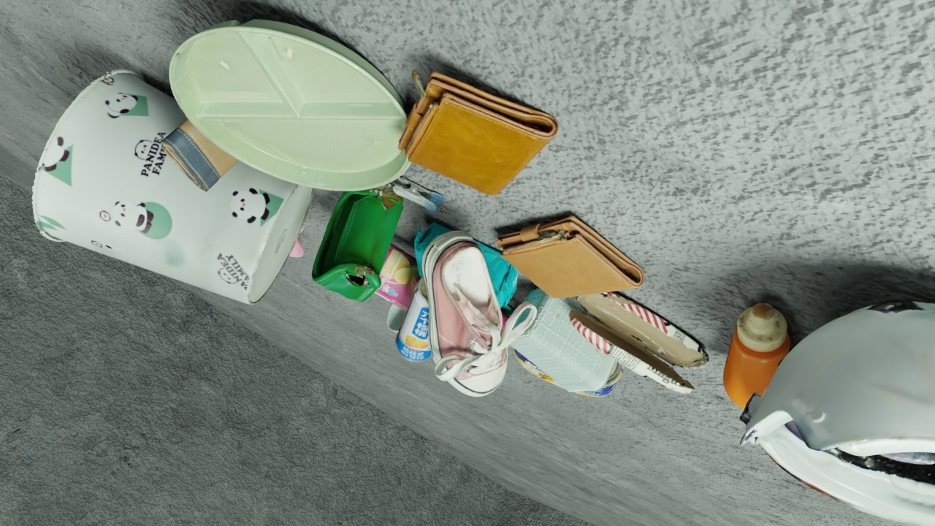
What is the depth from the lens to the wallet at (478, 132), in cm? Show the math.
Edges: (412, 75), (557, 131)
Actual size parallel to the image plane ~ 13.0 cm
Apparent size = sqrt((557 - 412)**2 + (131 - 75)**2) = 155 px
Focal length ~ 670 px
Distance from the camera = focal length * actual size / apparent size = 670 * 13.0 / 155 = 56.2 cm
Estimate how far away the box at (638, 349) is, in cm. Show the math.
Edges: (576, 298), (702, 366)
Actual size parallel to the image plane ~ 15.9 cm
Apparent size = sqrt((702 - 576)**2 + (366 - 298)**2) = 143 px
Distance from the camera = focal length * actual size / apparent size = 670 * 15.9 / 143 = 74.5 cm
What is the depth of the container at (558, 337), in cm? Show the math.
Edges: (511, 343), (620, 377)
Actual size parallel to the image plane ~ 13.8 cm
Apparent size = sqrt((620 - 511)**2 + (377 - 343)**2) = 114 px
Distance from the camera = focal length * actual size / apparent size = 670 * 13.8 / 114 = 81.1 cm
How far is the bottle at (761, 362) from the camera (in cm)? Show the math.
Edges: (780, 312), (728, 396)
Actual size parallel to the image plane ~ 9.4 cm
Apparent size = sqrt((780 - 728)**2 + (396 - 312)**2) = 99 px
Distance from the camera = focal length * actual size / apparent size = 670 * 9.4 / 99 = 63.6 cm
